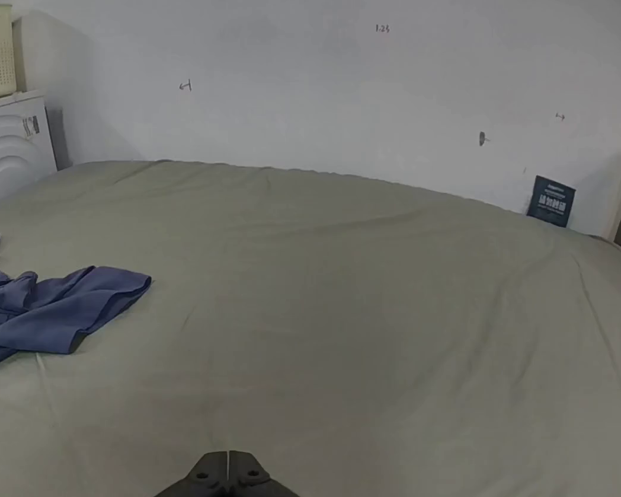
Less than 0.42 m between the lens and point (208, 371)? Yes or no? Yes.
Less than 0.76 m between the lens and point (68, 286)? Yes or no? Yes.
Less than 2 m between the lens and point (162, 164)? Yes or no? Yes.
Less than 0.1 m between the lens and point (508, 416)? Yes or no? No.
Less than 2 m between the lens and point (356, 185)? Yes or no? Yes.
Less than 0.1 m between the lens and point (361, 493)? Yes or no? No.
